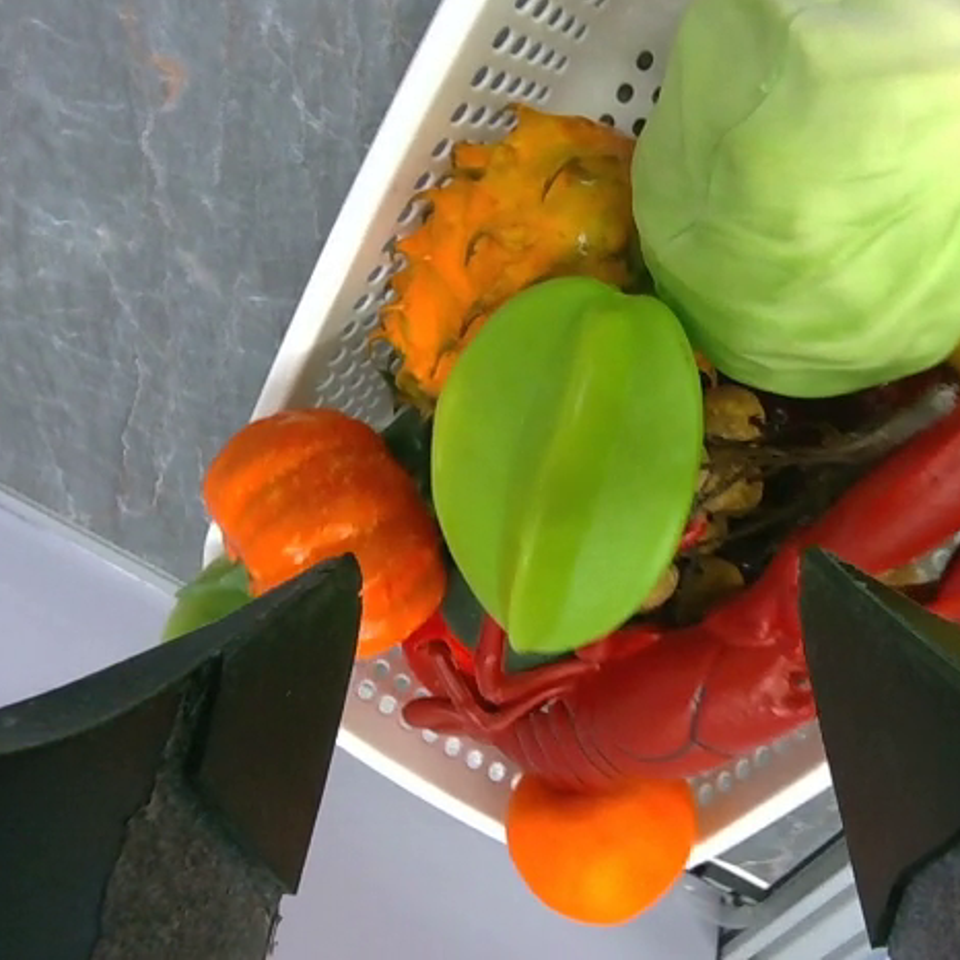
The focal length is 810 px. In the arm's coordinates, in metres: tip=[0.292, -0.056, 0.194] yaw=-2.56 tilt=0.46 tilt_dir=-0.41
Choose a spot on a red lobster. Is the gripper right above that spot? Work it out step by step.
Red lobster: pixel (664, 703)
Spot straight below the gripper: (616, 488)
Error right in the image: about 0.009 m
Error up in the image: about -0.091 m
Image right, in the arm's axes = (cos(yaw), sin(yaw)) = (cos(-2.56), sin(-2.56)) = (-0.836, -0.549)
Image up, in the arm's axes = (-sin(yaw), cos(yaw)) = (0.549, -0.836)
Move = error right * image right + error up * image up = 0.009 * (-0.836, -0.549) + (-0.091) * (0.549, -0.836) = (-0.057, 0.071) m
Target = tip + move = (0.292, -0.056) + (-0.057, 0.071) = (0.235, 0.015) m
Distance to move = sqrt((-0.057)^2 + 0.071^2) = 0.091 m
Lined up (within 0.02 m)? 0.091 >= 0.02, so no
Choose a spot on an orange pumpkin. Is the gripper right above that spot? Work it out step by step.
Orange pumpkin: pixel (307, 487)
Spot straight below the gripper: (616, 488)
Error right in the image: about -0.091 m
Error up in the image: about -0.023 m
Image right, in the arm's axes = (cos(yaw), sin(yaw)) = (cos(-2.56), sin(-2.56)) = (-0.836, -0.549)
Image up, in the arm's axes = (-sin(yaw), cos(yaw)) = (0.549, -0.836)
Move = error right * image right + error up * image up = -0.091 * (-0.836, -0.549) + (-0.023) * (0.549, -0.836) = (0.063, 0.069) m
Target = tip + move = (0.292, -0.056) + (0.063, 0.069) = (0.355, 0.013) m
Distance to move = sqrt(0.063^2 + 0.069^2) = 0.093 m
Lined up (within 0.02 m)? 0.093 >= 0.02, so no
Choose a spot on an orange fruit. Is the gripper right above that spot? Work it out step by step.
Orange fruit: pixel (600, 855)
Spot straight below the gripper: (616, 488)
Error right in the image: about -0.012 m
Error up in the image: about -0.174 m
Image right, in the arm's axes = (cos(yaw), sin(yaw)) = (cos(-2.56), sin(-2.56)) = (-0.836, -0.549)
Image up, in the arm's axes = (-sin(yaw), cos(yaw)) = (0.549, -0.836)
Move = error right * image right + error up * image up = -0.012 * (-0.836, -0.549) + (-0.174) * (0.549, -0.836) = (-0.085, 0.152) m
Target = tip + move = (0.292, -0.056) + (-0.085, 0.152) = (0.207, 0.096) m
Distance to move = sqrt((-0.085)^2 + 0.152^2) = 0.174 m
Lined up (within 0.02 m)? 0.174 >= 0.02, so no
